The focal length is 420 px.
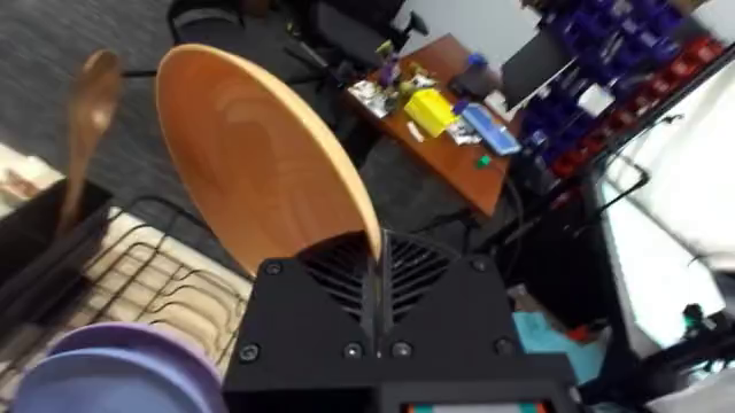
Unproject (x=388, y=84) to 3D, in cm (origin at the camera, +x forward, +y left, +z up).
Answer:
(146.0, -5.6, 40.5)

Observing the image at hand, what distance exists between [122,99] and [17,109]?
0.39m

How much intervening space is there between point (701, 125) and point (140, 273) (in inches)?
94.05

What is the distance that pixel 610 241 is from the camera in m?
1.65

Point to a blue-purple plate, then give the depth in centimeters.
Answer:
(115, 367), 36.1 centimeters

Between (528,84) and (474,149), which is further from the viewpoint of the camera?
(528,84)

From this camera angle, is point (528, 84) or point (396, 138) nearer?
point (396, 138)

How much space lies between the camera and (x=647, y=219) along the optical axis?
216.7cm

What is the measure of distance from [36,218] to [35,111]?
154.8 centimetres

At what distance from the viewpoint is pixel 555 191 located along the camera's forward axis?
2301 millimetres

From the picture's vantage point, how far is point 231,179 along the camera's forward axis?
236mm

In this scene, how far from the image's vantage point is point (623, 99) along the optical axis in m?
3.28

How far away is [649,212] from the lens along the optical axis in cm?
225.7

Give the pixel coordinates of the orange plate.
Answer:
[258, 166]

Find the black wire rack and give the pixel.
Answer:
(151, 281)

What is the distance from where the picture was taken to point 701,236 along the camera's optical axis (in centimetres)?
219.2

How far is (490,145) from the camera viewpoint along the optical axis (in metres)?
1.79

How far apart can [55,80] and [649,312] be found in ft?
8.02

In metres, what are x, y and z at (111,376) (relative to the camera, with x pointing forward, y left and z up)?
(0.365, 0.227, -0.154)

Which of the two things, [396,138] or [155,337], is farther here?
[396,138]
